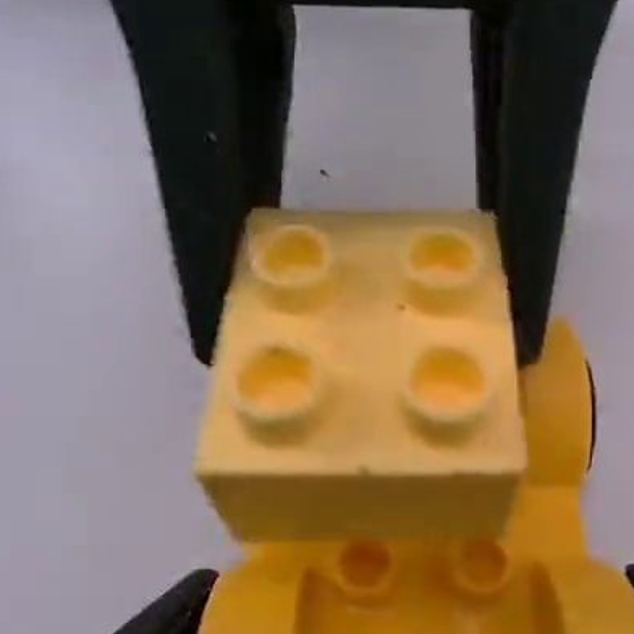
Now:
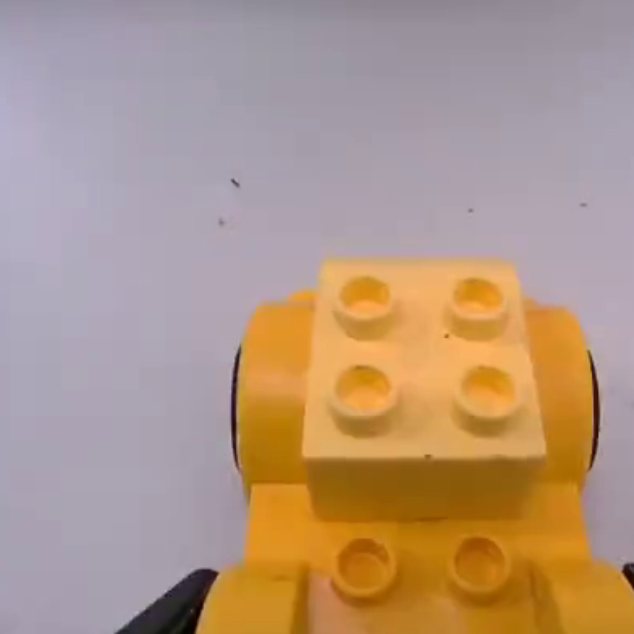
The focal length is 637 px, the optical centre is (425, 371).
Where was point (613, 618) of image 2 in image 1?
moved
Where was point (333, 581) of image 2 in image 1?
moved
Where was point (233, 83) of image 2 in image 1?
[321, 99]
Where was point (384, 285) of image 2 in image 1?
moved
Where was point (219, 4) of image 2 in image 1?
[307, 28]
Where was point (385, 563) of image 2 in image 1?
moved
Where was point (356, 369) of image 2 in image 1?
moved
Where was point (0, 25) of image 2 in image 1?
[109, 35]
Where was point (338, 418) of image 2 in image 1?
moved
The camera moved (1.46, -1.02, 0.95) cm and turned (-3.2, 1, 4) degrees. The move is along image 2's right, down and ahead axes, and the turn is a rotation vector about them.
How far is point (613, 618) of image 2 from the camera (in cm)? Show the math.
In image 1: it moved, so can't triangulate
Depth by eye ≈ 7.5 cm
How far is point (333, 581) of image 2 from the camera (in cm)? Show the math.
In image 1: it moved, so can't triangulate
Depth by eye ≈ 8.3 cm
